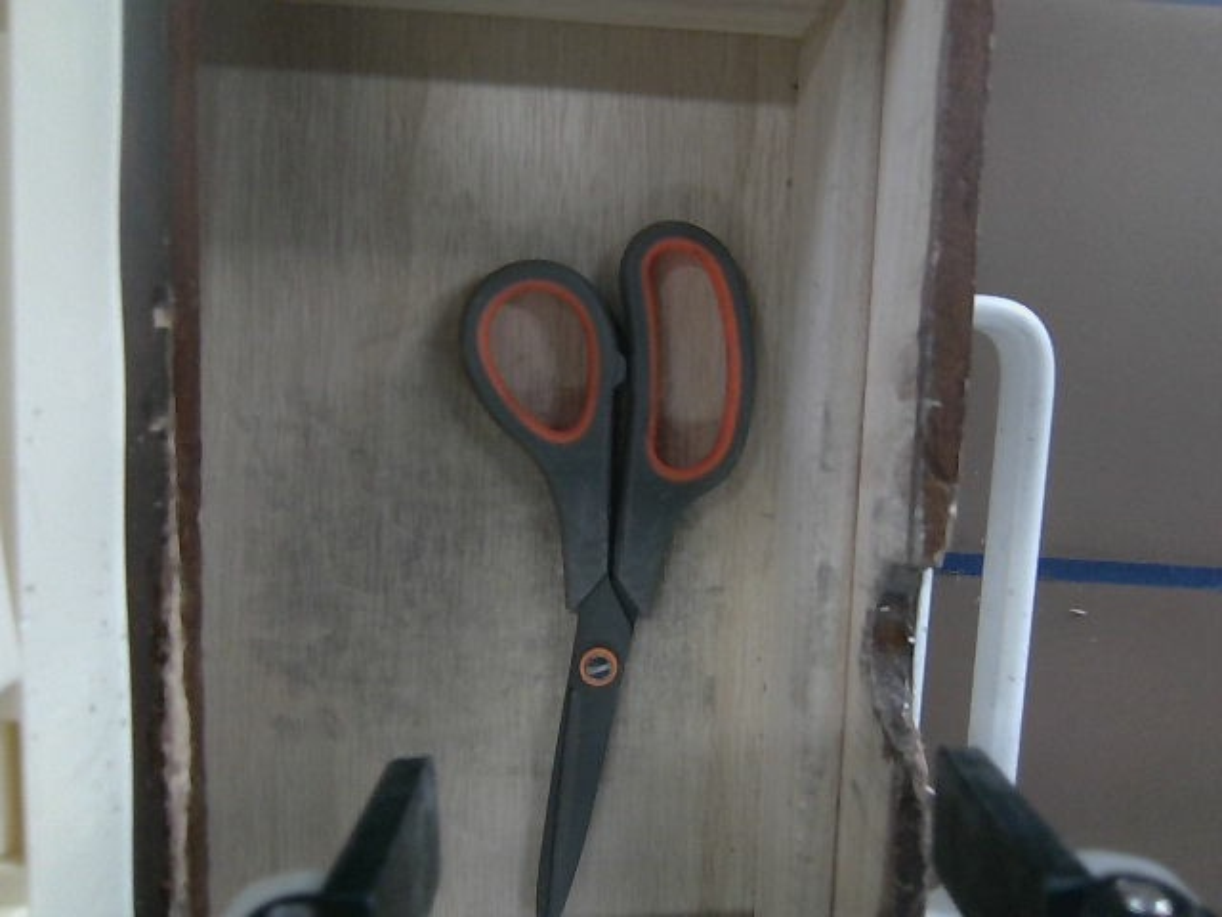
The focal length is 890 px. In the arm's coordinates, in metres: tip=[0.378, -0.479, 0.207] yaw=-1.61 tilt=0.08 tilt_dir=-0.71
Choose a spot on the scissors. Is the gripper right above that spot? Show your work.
Scissors: at (613, 476)
Spot straight below the gripper: (645, 655)
Gap right in the picture ≈ -0.008 m
Gap up in the picture ≈ 0.051 m
Picture right, in the arm's axes = (cos(yaw), sin(yaw)) = (cos(-1.61), sin(-1.61)) = (-0.039, -0.999)
Picture up, in the arm's axes = (-sin(yaw), cos(yaw)) = (0.999, -0.039)
Move = gap right × picture right + gap up × picture up = -0.008 × (-0.039, -0.999) + 0.051 × (0.999, -0.039) = (0.051, 0.006) m
Goal = tip + move = (0.378, -0.479) + (0.051, 0.006) = (0.429, -0.473) m
Distance to move = √(0.051² + 0.006²) = 0.051 m
Lined up (within 0.02 m)? 0.051 ≥ 0.02, so no
